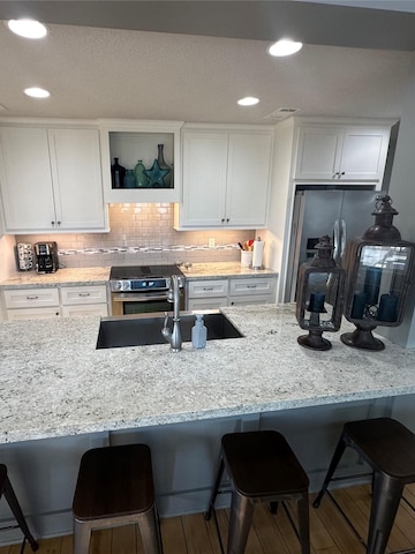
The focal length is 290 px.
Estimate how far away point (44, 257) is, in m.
3.229
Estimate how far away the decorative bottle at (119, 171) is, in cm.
305.7
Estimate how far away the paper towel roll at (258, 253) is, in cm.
338.5
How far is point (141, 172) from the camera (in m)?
3.102
